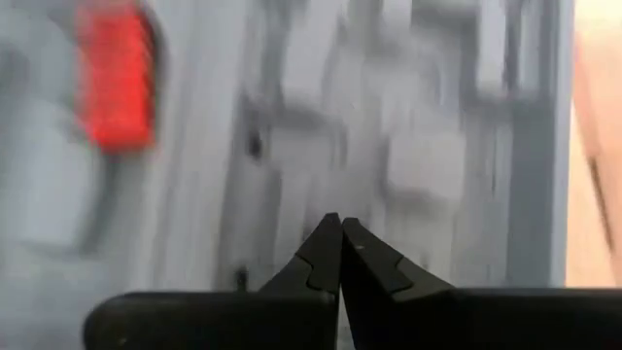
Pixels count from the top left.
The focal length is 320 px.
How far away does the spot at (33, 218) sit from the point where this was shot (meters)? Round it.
0.11 meters
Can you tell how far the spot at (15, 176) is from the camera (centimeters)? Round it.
11 centimeters
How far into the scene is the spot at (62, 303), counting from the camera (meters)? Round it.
0.11 meters
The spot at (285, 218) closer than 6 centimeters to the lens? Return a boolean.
false
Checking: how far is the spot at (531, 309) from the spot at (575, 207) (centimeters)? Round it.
14 centimeters
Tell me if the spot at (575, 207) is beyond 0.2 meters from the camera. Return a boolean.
false
